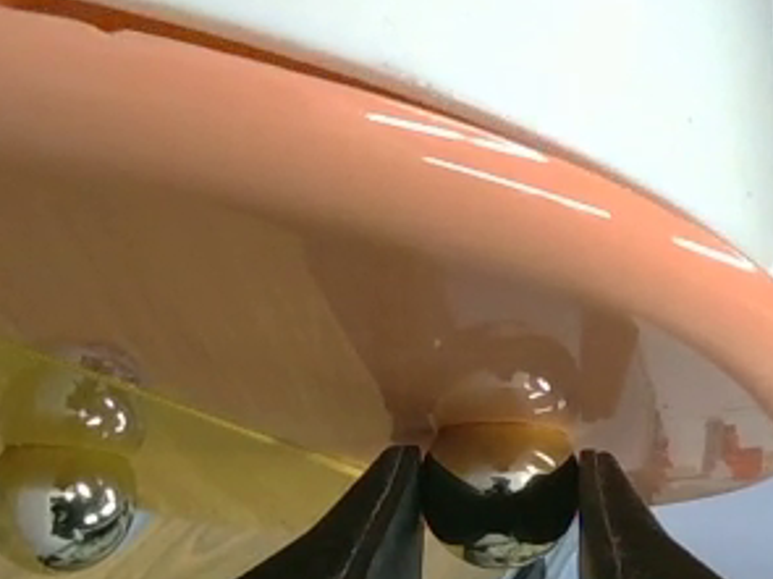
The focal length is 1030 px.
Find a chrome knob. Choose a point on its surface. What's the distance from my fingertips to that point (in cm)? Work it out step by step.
Where the fingertips would meet: pixel (500, 467), depth ≈ 14.9 cm
Chrome knob: pixel (61, 509), depth ≈ 15.7 cm
Ahead = object depth - fingertip depth = 15.7 - 14.9 = 0.8 cm
Right of the fingertips ≈ -6.8 cm
Down from the fingertips ≈ 0.8 cm
Straight-line distance = √(ahead² + right² + down²) = √(0.8² + (-6.8)² + 0.8²) = 6.9 cm
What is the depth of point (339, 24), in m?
0.073
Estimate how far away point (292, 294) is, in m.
0.097
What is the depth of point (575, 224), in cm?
8.6
